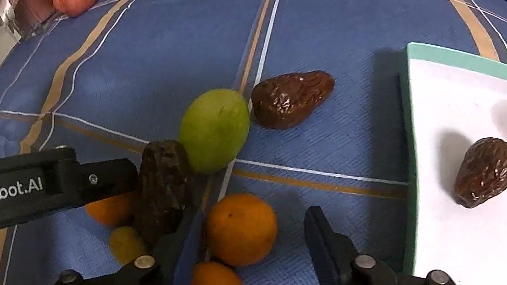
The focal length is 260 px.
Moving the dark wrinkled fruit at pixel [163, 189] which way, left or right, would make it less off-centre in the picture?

Right.

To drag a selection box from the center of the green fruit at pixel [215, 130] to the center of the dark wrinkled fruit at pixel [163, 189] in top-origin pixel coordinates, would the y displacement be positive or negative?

Positive.

